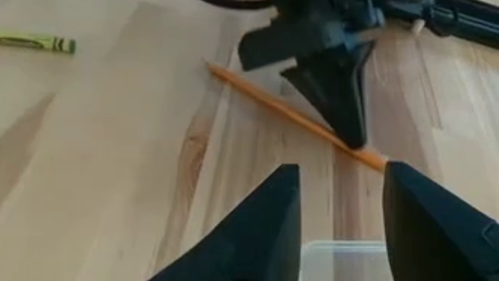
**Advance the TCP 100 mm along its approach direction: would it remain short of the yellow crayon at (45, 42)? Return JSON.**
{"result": true}

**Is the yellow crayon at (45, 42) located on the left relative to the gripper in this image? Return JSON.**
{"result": true}

